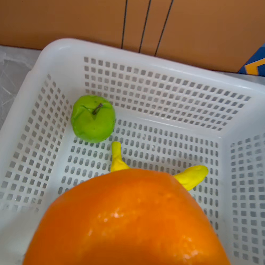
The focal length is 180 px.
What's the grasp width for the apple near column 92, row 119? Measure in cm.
Around 6.3 cm across.
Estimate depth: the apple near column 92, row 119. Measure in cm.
25.0 cm from the camera.
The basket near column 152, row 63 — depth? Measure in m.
It's roughly 0.247 m from the lens.
